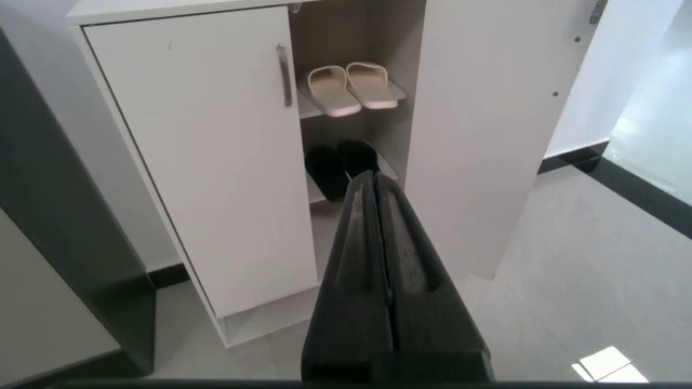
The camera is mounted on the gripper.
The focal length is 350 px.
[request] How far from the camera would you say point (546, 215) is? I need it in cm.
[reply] 117.9 cm
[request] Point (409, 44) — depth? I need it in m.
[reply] 0.601 m
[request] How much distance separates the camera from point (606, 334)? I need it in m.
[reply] 0.904 m
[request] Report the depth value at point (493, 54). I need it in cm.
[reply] 53.7 cm
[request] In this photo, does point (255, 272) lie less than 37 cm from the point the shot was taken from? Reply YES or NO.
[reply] NO
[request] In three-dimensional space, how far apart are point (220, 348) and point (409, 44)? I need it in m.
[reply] 0.785 m
